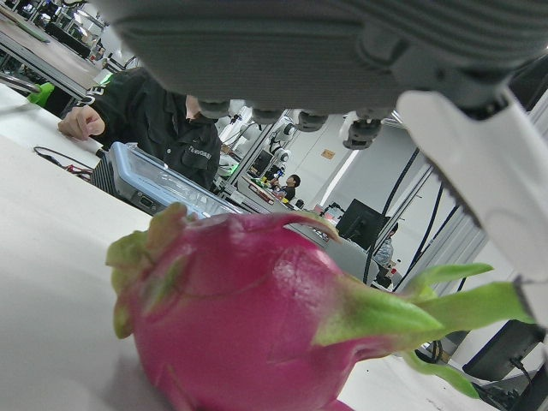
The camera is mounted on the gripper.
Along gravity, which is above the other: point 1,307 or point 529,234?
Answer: point 529,234
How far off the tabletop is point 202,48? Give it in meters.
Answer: approximately 0.135m
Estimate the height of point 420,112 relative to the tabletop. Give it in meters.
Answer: approximately 0.151m
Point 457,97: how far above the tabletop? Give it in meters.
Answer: approximately 0.155m
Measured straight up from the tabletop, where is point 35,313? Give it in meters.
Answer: approximately 0.000m
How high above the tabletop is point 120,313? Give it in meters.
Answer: approximately 0.028m
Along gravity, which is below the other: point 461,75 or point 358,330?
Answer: point 358,330
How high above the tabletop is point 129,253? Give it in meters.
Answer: approximately 0.054m
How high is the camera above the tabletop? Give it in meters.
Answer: approximately 0.125m
